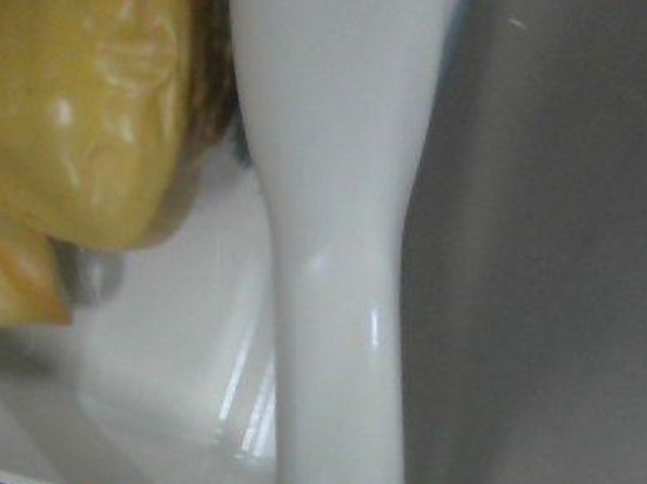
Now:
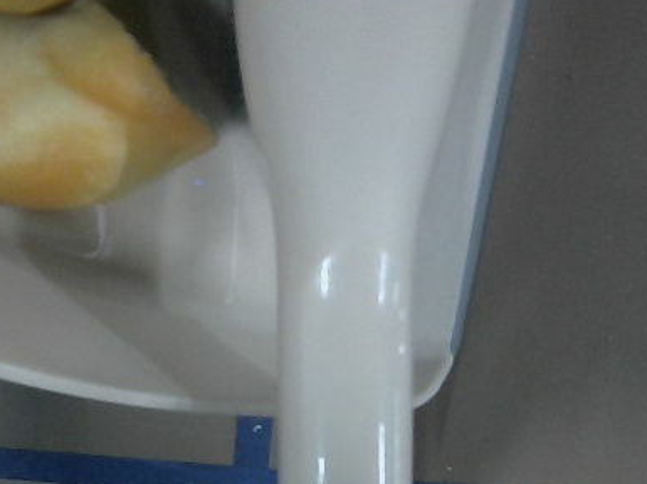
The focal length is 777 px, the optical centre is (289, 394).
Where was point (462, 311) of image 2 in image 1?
hidden
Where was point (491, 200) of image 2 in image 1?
hidden
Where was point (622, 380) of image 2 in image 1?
out of view
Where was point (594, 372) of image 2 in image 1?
hidden
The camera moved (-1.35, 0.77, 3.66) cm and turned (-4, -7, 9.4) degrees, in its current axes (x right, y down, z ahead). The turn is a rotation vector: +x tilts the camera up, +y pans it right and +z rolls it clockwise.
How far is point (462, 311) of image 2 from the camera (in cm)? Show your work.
Same point in image 1: hidden, so can't triangulate
Depth: about 19.8 cm
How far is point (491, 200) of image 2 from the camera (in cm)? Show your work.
Same point in image 1: hidden, so can't triangulate
Depth: about 18.8 cm
